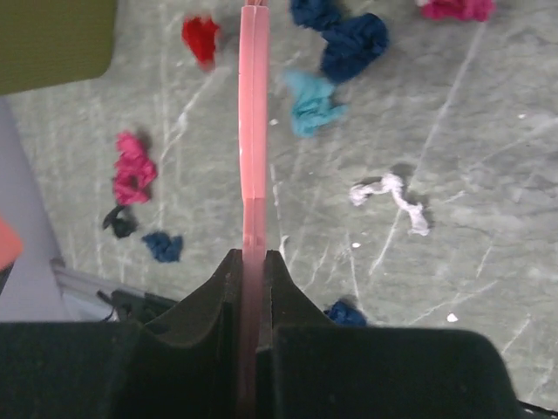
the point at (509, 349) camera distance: 32.7 centimetres
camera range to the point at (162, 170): 47.3 centimetres
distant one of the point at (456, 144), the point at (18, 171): the point at (18, 171)
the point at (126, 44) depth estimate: 42.8 centimetres
